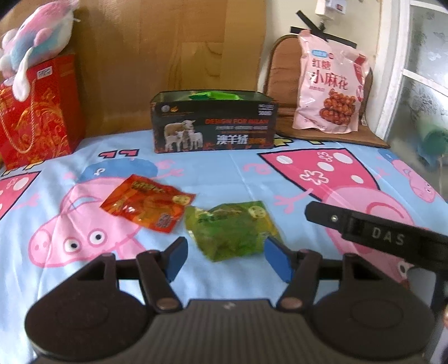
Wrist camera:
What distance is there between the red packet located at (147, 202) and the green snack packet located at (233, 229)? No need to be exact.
Approx. 9 cm.
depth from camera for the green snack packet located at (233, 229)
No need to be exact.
Approx. 18 cm.
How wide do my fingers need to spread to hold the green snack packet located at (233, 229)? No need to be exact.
Approx. 8 cm.
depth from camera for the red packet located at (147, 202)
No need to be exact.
Approx. 20 cm.
